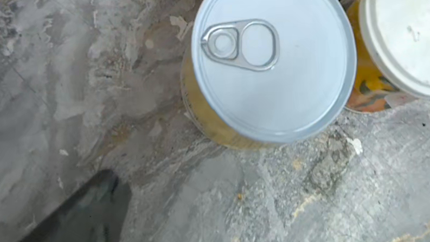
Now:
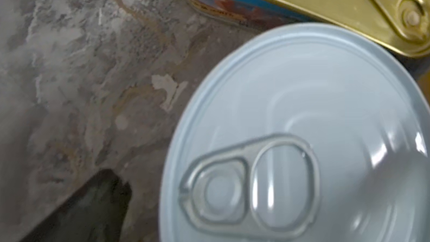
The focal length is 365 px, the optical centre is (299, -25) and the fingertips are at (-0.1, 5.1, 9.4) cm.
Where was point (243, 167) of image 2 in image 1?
[236, 33]
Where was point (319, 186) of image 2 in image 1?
[279, 46]
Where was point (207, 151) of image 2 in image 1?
[216, 22]
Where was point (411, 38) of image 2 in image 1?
out of view
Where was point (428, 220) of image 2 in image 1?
[341, 69]
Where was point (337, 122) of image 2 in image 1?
[289, 16]
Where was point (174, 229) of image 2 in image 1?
[198, 60]
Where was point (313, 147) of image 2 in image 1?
[276, 27]
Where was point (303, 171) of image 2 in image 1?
[270, 39]
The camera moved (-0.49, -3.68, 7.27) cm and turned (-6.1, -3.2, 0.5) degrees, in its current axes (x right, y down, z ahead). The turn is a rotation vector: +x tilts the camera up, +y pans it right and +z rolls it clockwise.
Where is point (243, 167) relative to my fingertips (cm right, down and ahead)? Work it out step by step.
Match in image 1: (236, 33)
Lens distortion: small
Without the rotation = (236, 33) rotated by (6.1, 3.2, -0.5) degrees = (258, -6)
Disparity in y = -6 - 167 = -173 px
Pixels from centre = -6 - (-25) = 19 px
Depth = (focal length × move down - pixels from centre × move ahead) / disparity = (365 × (-3.68) - 19 × 7.27) / (-173) = (-1343.2 - 138.13) / (-173) = -1481.33 / (-173) = 8.6 cm
Right of the camera ≈ -1.3 cm
Down from the camera ≈ 4.2 cm
Offset = (right, down, depth) - fingertips = (-1.3, 4.2, 8.6) - (-0.1, 5.1, 9.4) = (-1.2, -0.9, -0.8) cm
Between the fingers? maybe
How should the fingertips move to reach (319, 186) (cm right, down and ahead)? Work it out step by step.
Match in image 1: (279, 46)
Lens distortion: small
Without the rotation = (279, 46) rotated by (6.1, 3.2, -0.5) degrees = (300, 6)
Disparity in y = 6 - 186 = -180 px
Pixels from centre = 6 - (-25) = 31 px
Depth = (focal length × move down - pixels from centre × move ahead) / disparity = (365 × (-3.68) - 31 × 7.27) / (-180) = (-1343.2 - 225.37) / (-180) = -1568.57 / (-180) = 8.7 cm
Right of the camera ≈ 0.5 cm
Down from the camera ≈ 4.7 cm
Offset = (right, down, depth) - fingertips = (0.5, 4.7, 8.7) - (-0.1, 5.1, 9.4) = (0.6, -0.4, -0.7) cm
Between the fingers? yes
